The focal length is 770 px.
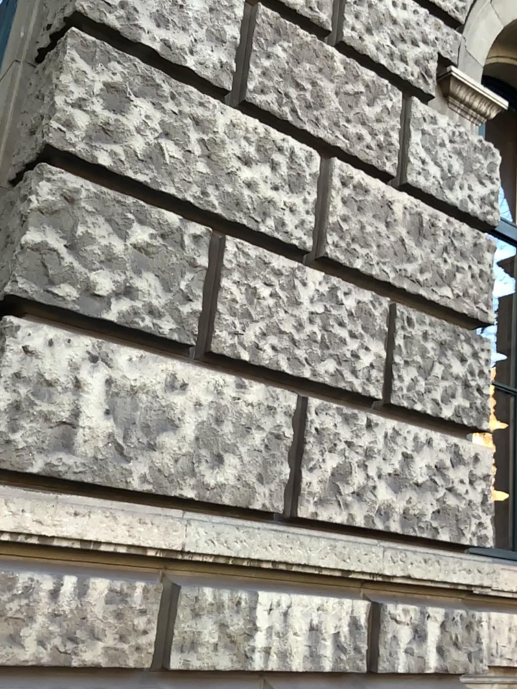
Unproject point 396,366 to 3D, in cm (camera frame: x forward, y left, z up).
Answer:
(321, -57, -9)

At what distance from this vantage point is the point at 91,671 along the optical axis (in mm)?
2285

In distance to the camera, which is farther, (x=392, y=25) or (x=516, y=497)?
(x=516, y=497)

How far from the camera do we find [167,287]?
8.60ft

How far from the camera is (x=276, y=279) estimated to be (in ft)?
9.57

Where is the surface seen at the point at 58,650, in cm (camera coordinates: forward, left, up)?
(221, 56, -86)

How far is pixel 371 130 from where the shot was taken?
133 inches

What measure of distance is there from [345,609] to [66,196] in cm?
176

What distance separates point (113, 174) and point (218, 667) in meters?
1.65

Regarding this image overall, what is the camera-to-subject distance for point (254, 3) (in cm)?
310

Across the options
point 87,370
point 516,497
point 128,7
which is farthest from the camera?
point 516,497

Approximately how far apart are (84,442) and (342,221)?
143 centimetres

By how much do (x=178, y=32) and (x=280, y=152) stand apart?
0.58m

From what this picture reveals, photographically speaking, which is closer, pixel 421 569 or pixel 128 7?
pixel 128 7

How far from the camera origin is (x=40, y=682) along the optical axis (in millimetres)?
2190

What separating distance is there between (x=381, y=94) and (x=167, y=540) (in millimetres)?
2184

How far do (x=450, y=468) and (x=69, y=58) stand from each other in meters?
2.19

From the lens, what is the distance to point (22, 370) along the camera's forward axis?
7.52 ft

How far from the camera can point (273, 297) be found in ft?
9.49

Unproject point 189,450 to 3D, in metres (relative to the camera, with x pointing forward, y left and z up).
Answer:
(2.56, 0.23, -0.35)

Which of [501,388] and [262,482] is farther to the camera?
[501,388]

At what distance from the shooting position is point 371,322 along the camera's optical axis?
3164mm

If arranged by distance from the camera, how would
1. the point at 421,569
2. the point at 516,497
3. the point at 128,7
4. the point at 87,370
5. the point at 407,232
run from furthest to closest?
the point at 516,497
the point at 407,232
the point at 421,569
the point at 128,7
the point at 87,370
